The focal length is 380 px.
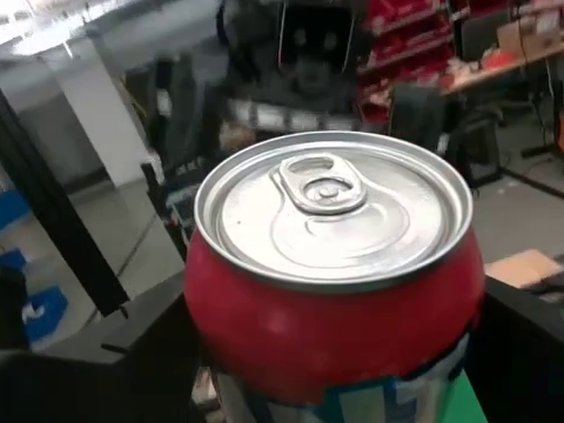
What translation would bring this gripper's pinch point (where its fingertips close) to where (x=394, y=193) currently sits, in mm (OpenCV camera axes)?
(12, -23, -29)

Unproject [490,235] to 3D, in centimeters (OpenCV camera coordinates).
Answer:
(125.0, 14.4, 223.5)

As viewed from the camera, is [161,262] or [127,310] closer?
[127,310]

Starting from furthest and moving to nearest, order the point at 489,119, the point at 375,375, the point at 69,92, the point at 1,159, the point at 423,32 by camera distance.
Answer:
1. the point at 69,92
2. the point at 423,32
3. the point at 489,119
4. the point at 1,159
5. the point at 375,375

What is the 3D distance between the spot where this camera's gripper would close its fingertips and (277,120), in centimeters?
13.3

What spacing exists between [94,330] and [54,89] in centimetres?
540.5

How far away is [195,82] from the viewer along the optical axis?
20.5 centimetres

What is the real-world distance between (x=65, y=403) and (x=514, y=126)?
423.4 cm

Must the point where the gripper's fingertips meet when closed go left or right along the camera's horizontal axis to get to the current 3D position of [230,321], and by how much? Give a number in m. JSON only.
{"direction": "left", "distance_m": 0.021}

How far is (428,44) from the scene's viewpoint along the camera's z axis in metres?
3.843

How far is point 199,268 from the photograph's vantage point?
0.077m

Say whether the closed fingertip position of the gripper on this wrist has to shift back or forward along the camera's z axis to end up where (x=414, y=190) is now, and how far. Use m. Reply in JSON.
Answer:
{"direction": "back", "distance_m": 0.028}

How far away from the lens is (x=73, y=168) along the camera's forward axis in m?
4.857

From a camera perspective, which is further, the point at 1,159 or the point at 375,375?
the point at 1,159

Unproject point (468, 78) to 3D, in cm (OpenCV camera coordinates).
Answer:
(136.1, -97.4, 273.1)

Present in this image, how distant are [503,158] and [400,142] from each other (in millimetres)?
3506

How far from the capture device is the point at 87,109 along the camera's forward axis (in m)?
4.607

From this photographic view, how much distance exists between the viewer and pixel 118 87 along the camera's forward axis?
4543 millimetres

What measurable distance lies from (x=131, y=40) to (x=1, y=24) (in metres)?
1.200

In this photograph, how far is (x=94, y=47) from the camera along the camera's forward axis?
14.330 ft

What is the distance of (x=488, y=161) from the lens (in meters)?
2.823

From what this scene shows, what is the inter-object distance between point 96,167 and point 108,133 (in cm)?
48.7

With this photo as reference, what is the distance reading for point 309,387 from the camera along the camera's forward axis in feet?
0.222

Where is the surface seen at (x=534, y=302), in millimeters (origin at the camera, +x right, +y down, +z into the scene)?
(52, 19, 76)

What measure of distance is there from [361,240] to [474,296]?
0.082 ft

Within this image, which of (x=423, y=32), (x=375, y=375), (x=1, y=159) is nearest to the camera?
(x=375, y=375)

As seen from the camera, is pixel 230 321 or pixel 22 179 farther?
pixel 22 179
